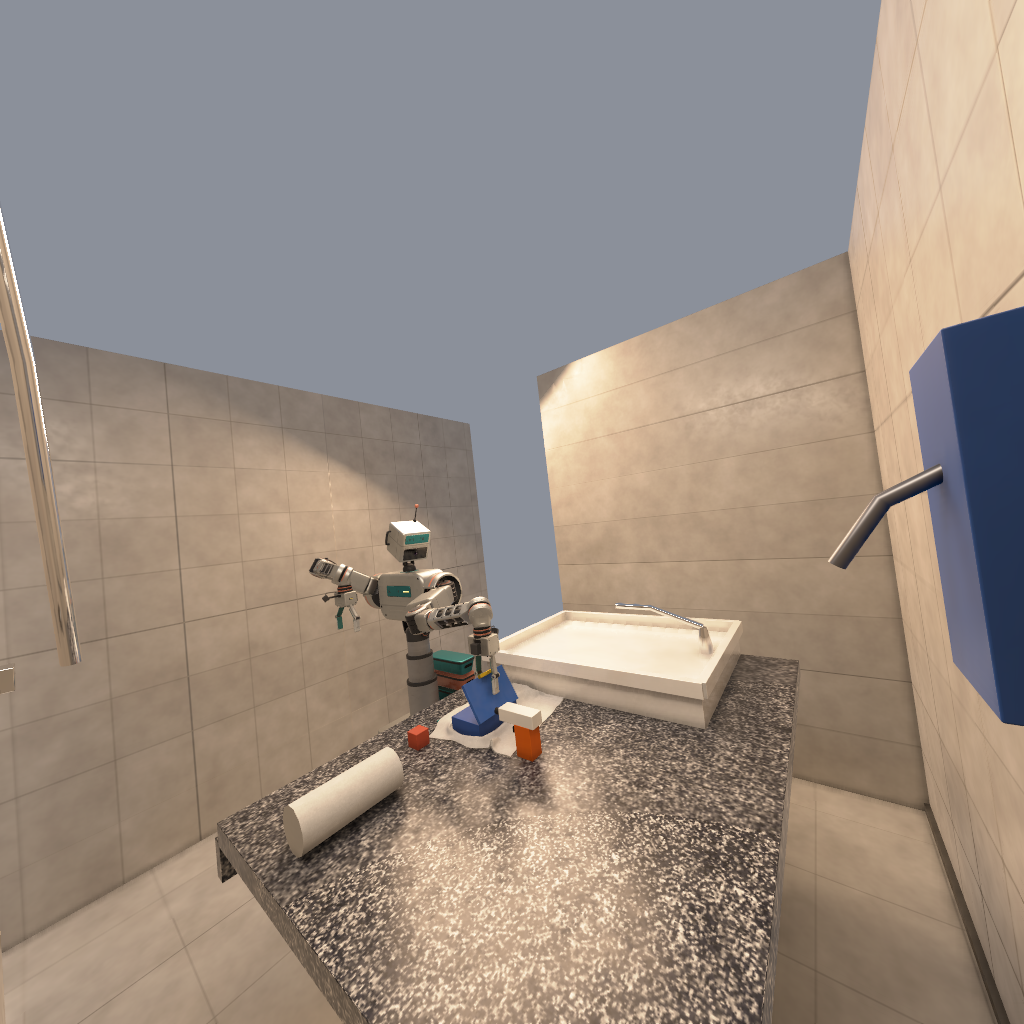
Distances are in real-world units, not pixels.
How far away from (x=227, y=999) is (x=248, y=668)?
4.655ft

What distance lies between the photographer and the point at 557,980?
22.70 inches

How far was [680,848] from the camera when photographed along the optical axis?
2.550ft

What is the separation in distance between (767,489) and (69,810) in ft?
12.457

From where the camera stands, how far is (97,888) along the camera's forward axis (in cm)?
181.7

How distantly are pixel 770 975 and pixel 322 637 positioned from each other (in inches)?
109.58

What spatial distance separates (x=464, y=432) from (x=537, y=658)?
3.003 metres

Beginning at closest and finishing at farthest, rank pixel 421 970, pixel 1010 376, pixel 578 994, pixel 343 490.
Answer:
pixel 1010 376, pixel 578 994, pixel 421 970, pixel 343 490

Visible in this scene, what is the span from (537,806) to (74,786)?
2349mm

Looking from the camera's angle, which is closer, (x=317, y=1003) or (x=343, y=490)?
(x=317, y=1003)

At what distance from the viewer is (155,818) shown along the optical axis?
199.1 centimetres

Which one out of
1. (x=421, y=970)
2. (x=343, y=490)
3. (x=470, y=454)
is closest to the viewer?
(x=421, y=970)

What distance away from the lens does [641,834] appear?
821mm

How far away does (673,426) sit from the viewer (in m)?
2.422

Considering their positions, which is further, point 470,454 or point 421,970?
point 470,454

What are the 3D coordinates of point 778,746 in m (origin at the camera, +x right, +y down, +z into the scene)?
(0.737, 0.649, 1.062)

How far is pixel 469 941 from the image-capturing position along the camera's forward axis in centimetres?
64.5

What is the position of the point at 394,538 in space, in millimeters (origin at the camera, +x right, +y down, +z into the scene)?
(-620, 140, 2024)

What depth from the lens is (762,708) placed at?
49.74 inches

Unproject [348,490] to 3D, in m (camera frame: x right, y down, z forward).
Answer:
(-1.283, -0.169, 3.012)

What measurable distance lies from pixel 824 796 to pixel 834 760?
183 mm

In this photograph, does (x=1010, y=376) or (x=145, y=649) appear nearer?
(x=1010, y=376)

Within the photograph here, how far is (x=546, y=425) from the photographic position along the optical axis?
3009mm
